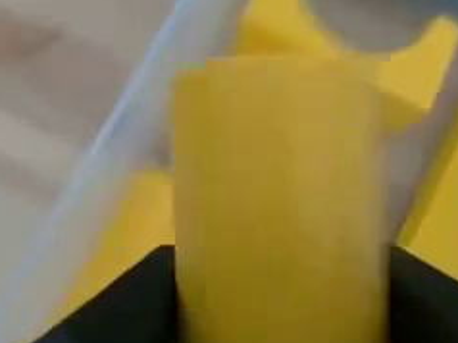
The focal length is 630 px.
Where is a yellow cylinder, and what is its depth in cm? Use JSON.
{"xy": [276, 114], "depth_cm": 8.2}
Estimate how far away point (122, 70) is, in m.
0.20
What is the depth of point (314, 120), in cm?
8.3
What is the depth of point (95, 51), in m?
0.20
